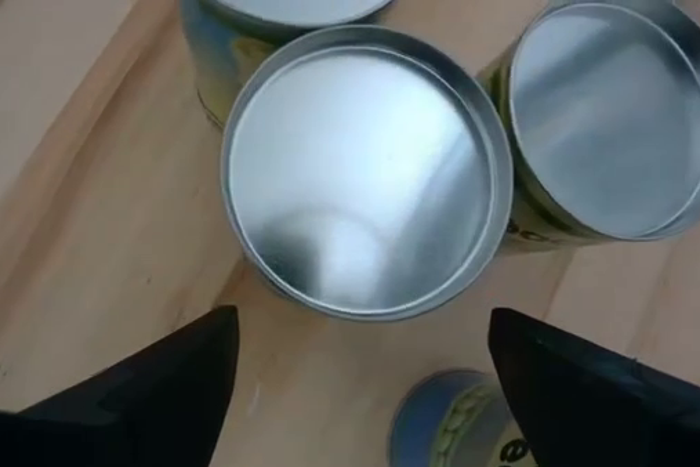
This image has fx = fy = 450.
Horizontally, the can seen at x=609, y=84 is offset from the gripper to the right.
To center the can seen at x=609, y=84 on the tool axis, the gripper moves 6.4 cm right and 5.7 cm up.
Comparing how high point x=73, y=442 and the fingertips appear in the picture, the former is lower.
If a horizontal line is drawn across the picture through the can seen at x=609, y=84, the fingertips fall below it.
